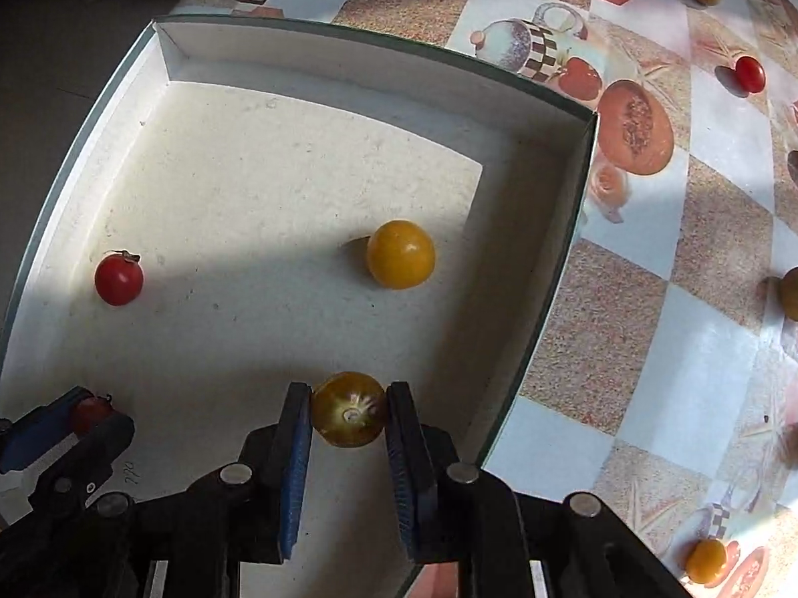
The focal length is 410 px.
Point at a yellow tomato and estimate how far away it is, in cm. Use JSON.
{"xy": [400, 254], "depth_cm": 13.2}
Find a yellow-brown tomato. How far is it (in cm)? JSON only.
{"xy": [348, 409], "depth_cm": 10.8}
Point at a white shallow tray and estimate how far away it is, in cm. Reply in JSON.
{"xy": [196, 44], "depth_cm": 17.5}
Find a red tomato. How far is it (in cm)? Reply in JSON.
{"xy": [119, 279], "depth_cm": 15.5}
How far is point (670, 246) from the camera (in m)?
0.13
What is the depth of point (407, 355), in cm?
14.5
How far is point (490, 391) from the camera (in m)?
0.13
